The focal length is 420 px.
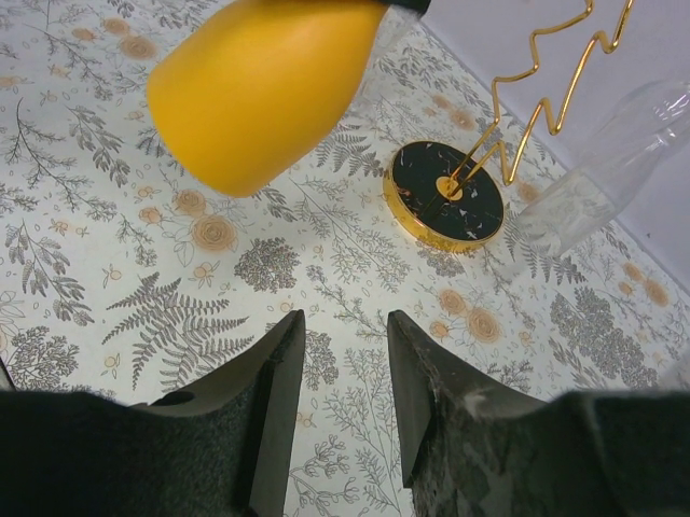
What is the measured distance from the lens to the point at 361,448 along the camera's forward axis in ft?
1.127

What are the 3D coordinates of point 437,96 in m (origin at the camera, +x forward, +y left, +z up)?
(0.629, -0.132, 0.250)

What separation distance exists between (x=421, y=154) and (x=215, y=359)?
0.338m

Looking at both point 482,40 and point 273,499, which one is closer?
point 273,499

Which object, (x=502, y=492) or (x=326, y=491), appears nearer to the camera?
(x=502, y=492)

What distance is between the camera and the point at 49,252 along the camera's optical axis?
0.338m

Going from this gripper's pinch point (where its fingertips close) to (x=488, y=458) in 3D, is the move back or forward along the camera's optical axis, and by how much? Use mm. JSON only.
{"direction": "back", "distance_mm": 98}

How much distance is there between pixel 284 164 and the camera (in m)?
0.220

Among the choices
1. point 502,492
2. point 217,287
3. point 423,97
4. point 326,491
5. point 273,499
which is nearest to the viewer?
point 502,492

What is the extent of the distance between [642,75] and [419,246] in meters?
0.396

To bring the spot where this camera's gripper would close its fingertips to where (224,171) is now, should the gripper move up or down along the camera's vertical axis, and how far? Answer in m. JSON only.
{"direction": "up", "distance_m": 0.064}

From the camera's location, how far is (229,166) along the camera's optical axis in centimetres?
20.7

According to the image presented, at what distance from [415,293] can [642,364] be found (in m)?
0.298

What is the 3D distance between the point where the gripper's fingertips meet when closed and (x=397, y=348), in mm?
35

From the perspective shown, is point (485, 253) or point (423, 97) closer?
point (485, 253)

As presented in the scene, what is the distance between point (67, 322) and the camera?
318 millimetres

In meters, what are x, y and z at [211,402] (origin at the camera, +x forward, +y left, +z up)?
(0.070, 0.023, -0.023)

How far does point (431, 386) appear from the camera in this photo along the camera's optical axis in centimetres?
8.0

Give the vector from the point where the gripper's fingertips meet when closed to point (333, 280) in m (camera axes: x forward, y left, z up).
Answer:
(0.264, 0.014, 0.002)

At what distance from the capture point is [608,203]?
1.141 ft

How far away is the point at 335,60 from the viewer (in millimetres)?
187

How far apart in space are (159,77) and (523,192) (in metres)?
0.506

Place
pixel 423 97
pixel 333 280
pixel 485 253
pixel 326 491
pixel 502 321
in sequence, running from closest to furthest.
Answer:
pixel 326 491 → pixel 333 280 → pixel 502 321 → pixel 485 253 → pixel 423 97

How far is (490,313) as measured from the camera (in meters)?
0.456

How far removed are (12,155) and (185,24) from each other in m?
0.276

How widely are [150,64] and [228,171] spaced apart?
36.0 centimetres

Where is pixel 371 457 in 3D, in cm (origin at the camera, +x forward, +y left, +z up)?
(34.3, -1.8, -15.8)
